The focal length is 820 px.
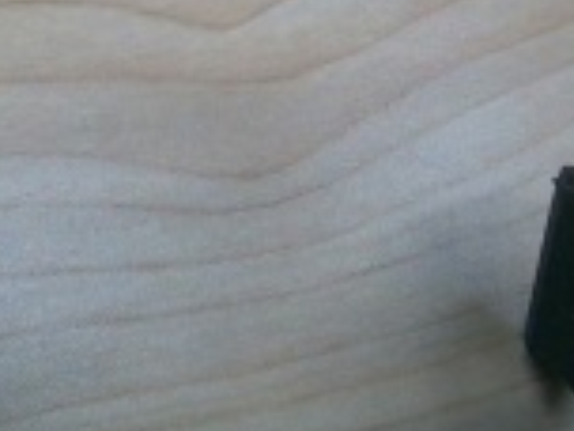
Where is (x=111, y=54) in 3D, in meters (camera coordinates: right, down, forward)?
(-0.025, -0.023, 0.115)

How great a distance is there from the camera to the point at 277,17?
12.3 cm

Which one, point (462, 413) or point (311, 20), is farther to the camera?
point (311, 20)

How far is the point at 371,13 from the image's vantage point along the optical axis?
0.414 ft

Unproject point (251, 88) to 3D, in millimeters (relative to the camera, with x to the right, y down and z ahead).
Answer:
(-5, -18, 117)

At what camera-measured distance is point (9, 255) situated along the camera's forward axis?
0.10 metres

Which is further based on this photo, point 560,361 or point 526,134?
point 526,134

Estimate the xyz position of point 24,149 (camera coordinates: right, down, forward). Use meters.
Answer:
(-0.035, -0.009, 0.107)

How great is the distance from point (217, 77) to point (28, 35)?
2.8 centimetres

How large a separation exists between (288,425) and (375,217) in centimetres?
3.0

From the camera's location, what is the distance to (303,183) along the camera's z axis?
11.2 centimetres

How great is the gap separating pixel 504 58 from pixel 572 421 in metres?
0.05

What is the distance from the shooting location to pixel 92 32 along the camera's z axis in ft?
0.38

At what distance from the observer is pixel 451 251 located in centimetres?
11.1

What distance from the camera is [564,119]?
123 millimetres

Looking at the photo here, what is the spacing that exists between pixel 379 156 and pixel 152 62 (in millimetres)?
34

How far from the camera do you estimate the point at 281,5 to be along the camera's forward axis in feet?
0.41

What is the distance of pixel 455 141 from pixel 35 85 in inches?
2.31

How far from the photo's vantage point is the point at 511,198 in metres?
0.12
